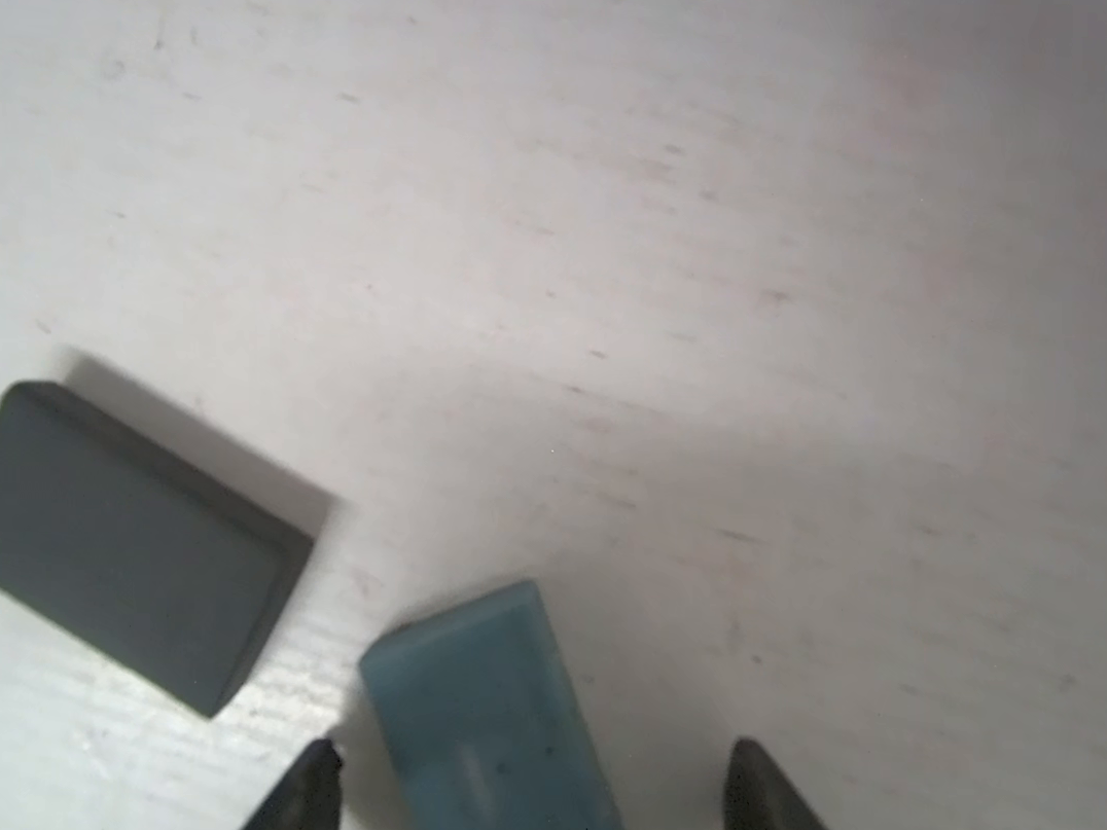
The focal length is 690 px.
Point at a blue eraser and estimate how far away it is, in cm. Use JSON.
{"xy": [508, 796], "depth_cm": 9.0}
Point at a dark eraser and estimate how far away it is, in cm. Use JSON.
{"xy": [91, 522], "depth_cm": 9.1}
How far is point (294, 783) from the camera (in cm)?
8.4
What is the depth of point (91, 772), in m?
0.102
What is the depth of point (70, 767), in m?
0.102
